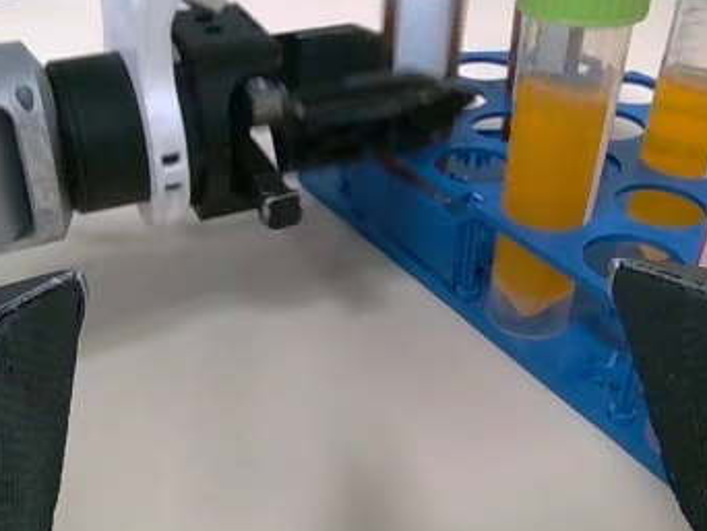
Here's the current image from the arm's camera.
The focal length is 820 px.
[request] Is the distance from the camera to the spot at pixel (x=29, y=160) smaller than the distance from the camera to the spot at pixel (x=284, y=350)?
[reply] yes
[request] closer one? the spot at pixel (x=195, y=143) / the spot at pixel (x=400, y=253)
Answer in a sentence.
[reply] That's the spot at pixel (x=195, y=143).
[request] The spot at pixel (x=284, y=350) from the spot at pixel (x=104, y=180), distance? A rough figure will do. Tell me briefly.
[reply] About 80mm.
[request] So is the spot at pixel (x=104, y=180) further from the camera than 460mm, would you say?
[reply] no
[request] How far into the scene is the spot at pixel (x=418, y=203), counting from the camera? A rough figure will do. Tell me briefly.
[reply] Estimated at 289mm.
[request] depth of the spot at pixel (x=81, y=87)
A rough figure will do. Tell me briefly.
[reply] 238mm, roughly.
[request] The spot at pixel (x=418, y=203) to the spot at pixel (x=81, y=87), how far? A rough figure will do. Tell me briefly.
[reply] About 119mm, straight-line.
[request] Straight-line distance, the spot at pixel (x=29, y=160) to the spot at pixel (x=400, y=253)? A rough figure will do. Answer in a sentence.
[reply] It comes to 139mm.
